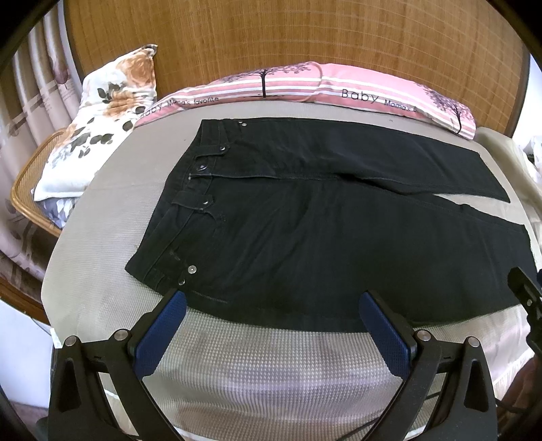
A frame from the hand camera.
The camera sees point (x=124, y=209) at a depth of 30.6 cm.
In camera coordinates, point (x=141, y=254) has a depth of 24.2 cm.
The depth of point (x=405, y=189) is 27.8 cm.
